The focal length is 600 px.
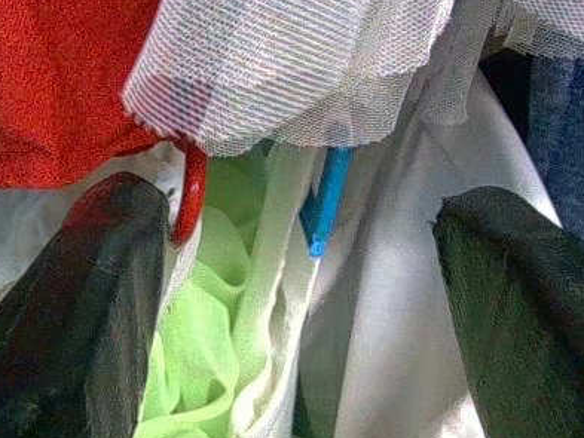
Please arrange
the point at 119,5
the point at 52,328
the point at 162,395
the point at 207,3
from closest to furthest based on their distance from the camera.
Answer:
the point at 52,328
the point at 207,3
the point at 119,5
the point at 162,395

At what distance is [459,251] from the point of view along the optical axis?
0.313 ft

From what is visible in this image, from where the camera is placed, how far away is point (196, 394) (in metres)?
0.238

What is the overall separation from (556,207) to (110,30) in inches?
6.09

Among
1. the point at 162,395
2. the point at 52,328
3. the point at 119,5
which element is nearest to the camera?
the point at 52,328

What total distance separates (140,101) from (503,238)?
0.056m

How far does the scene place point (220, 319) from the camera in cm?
23.2

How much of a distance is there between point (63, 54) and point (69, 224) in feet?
0.122

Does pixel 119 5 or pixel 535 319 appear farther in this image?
pixel 119 5

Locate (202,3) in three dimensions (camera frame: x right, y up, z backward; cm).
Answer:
(-1.3, 3.1, -8.5)

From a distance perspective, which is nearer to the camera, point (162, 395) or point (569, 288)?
point (569, 288)

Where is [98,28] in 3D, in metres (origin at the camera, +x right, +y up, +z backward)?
(-0.036, 0.035, -0.109)

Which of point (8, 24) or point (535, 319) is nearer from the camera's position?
point (535, 319)

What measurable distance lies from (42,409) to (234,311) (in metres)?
0.180

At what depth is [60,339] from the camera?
6.2 centimetres

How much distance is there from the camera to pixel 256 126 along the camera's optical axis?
0.095 metres

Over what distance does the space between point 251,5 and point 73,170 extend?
4.9 centimetres

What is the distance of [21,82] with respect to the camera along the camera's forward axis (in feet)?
0.334

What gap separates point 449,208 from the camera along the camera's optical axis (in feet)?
0.333

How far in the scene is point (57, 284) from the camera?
2.71 inches

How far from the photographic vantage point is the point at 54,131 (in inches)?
4.19

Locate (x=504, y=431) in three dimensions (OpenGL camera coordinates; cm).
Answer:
(2.7, -2.7, -8.1)
